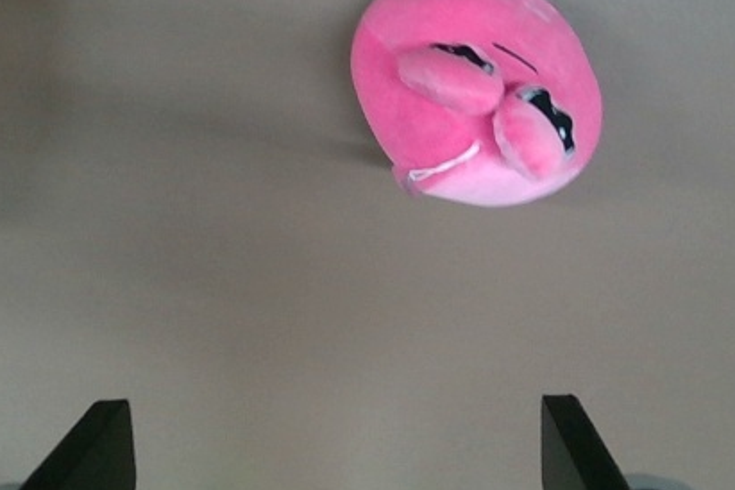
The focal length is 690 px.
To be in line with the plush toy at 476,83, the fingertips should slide 0.06 m to the right.
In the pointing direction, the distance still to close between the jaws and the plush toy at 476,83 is 0.22 m.
